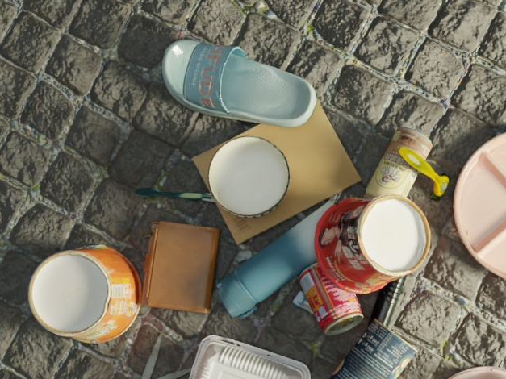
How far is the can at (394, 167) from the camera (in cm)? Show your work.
Opposite edges: (406, 127), (371, 197)
Actual size across the view ~ 11.5 cm
Apparent size = sqrt((406 - 371)**2 + (197 - 127)**2) = 78 px
Focal length ~ 740 px
Depth = focal length * actual size / apparent size = 740 * 11.5 / 78 = 109.1 cm
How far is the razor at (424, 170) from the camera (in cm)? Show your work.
Opposite edges: (400, 146), (439, 199)
Actual size across the view ~ 9.4 cm
Apparent size = sqrt((439 - 400)**2 + (199 - 146)**2) = 66 px
Depth = focal length * actual size / apparent size = 740 * 9.4 / 66 = 105.4 cm
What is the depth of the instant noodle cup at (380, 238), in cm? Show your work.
Opposite edges: (313, 243), (432, 243)
Actual size across the view ~ 16.0 cm
Apparent size = 432 - 313 = 119 px
Depth = focal length * actual size / apparent size = 740 * 16.0 / 119 = 99.5 cm
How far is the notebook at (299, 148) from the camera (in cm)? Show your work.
Opposite edges: (218, 207), (342, 143)
Actual size across the view ~ 20.9 cm
Apparent size = sqrt((342 - 218)**2 + (207 - 143)**2) = 140 px
Depth = focal length * actual size / apparent size = 740 * 20.9 / 140 = 110.5 cm
